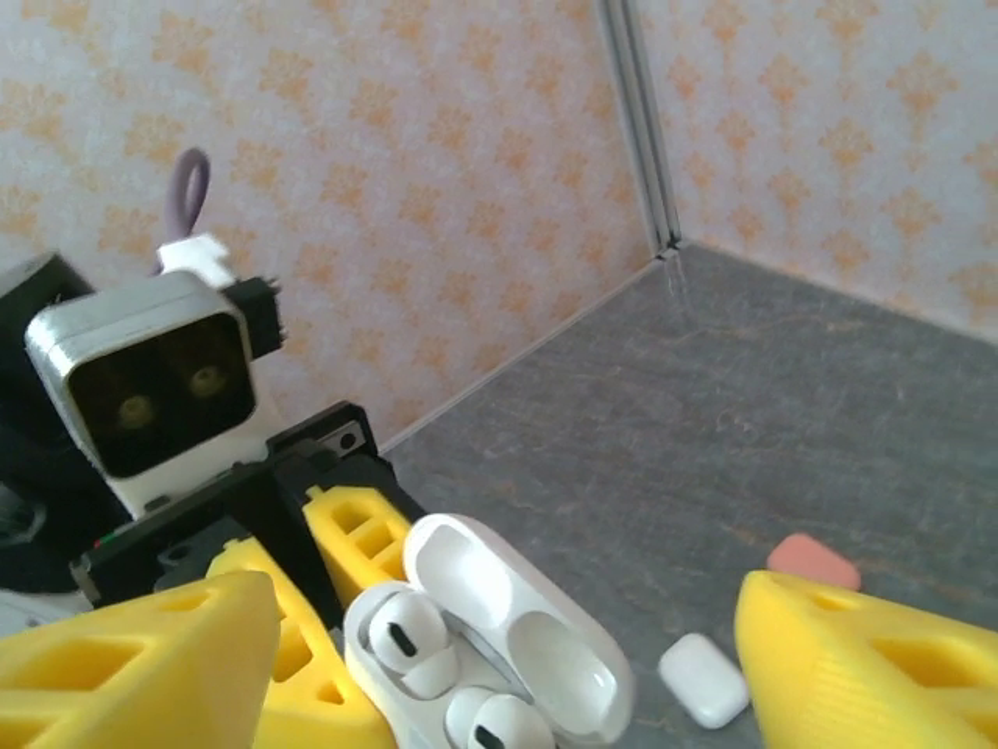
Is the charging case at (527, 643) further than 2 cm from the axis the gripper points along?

yep

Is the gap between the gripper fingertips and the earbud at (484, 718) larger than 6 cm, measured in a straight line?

nope

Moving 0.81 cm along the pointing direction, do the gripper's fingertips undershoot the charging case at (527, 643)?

yep

